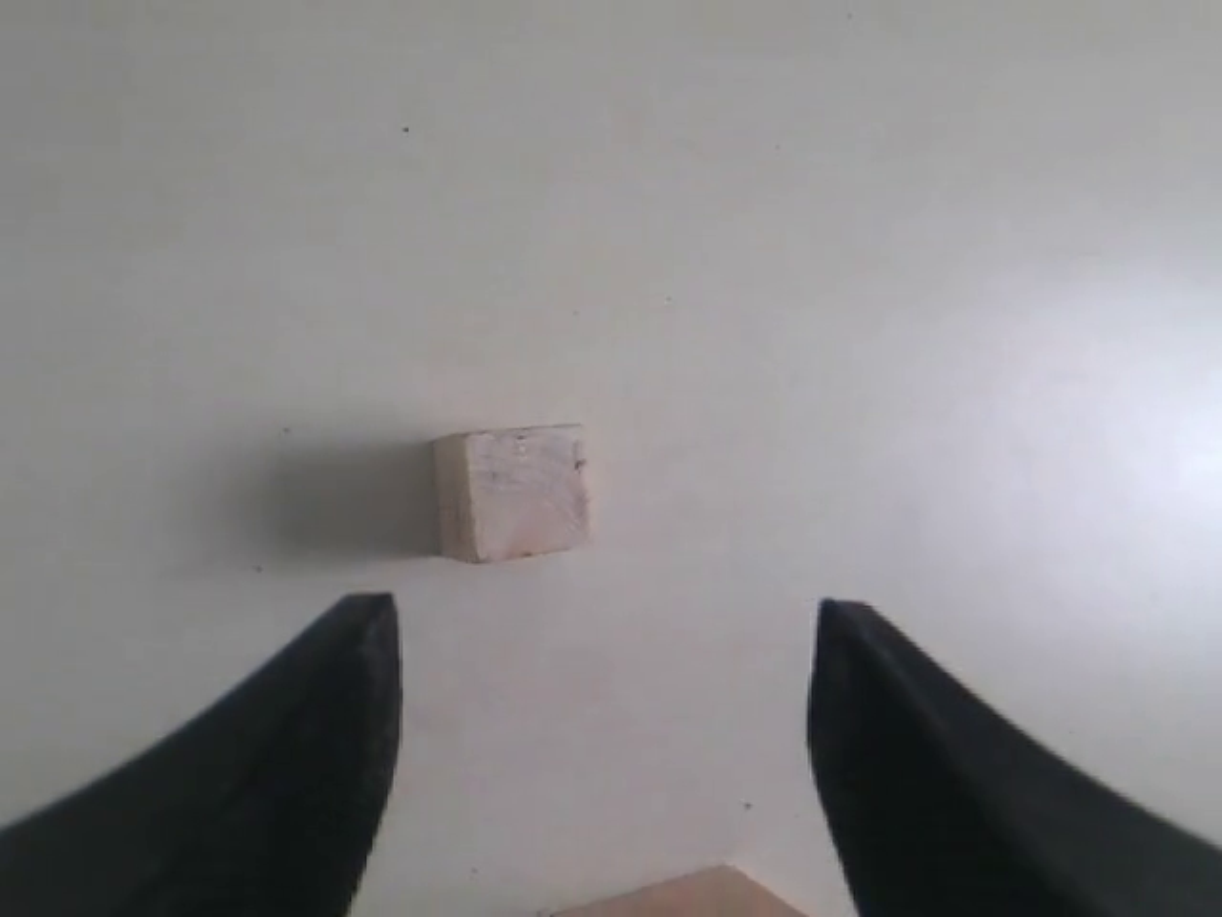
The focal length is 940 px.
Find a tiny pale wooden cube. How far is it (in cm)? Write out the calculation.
Location: (510, 486)
Opposite edges: (439, 500), (584, 489)
Apparent span = √((584 - 439)² + (500 - 489)²) = 145 px
Real span ≈ 4.8 cm
Distance from the camera = focal length · real span / apparent span = 940 · 4.8 / 145 = 31.1 cm
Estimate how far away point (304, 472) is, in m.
0.299
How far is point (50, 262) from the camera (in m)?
0.275
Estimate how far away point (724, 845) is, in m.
0.348
